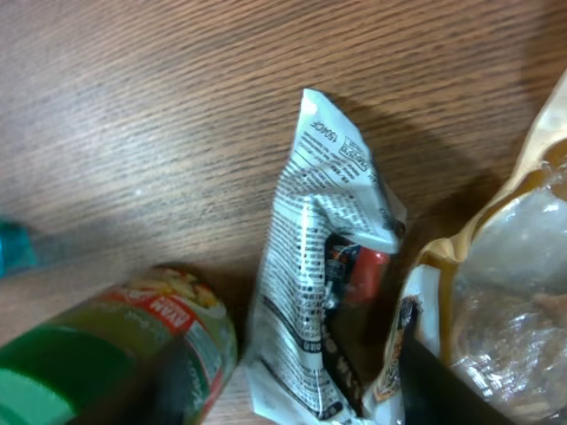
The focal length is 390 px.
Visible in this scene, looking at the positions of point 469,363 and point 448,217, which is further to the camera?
point 448,217

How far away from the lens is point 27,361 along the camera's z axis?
0.347 feet

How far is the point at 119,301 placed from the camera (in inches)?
5.54

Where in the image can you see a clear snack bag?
[555, 272]

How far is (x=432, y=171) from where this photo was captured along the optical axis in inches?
5.64

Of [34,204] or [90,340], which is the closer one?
[90,340]

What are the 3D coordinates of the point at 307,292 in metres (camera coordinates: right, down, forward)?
(0.008, 0.025, 0.119)

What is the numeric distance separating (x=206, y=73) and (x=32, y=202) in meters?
0.11

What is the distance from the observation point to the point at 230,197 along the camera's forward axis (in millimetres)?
165

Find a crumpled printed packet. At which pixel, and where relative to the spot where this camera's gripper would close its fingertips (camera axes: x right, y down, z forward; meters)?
(323,260), offset (0.010, -0.019, 0.023)

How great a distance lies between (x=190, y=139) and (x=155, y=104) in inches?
0.86

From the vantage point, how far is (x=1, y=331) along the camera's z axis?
21.2cm

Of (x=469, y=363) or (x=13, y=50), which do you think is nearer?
(x=469, y=363)

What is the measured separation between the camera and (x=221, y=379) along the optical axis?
0.15 metres

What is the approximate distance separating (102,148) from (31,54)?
0.05 meters

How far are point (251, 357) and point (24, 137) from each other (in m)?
0.15

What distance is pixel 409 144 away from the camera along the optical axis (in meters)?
0.14

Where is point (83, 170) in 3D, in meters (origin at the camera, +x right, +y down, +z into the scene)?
(-0.093, -0.020, 0.181)

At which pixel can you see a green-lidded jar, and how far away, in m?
(82, 353), 0.112 m

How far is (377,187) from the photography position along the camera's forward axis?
0.386 feet
